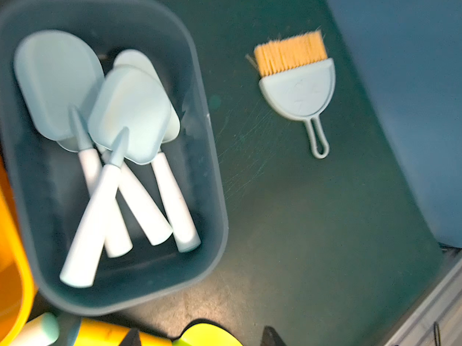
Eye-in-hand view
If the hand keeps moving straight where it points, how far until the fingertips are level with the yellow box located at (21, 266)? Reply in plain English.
70mm in the pointing direction.
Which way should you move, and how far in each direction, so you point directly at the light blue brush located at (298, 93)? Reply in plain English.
Correction is 127mm to the right and 42mm up.
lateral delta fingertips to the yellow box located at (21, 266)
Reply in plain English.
That's 127mm to the left.
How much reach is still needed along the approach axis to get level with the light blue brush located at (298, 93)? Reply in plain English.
280mm or so.
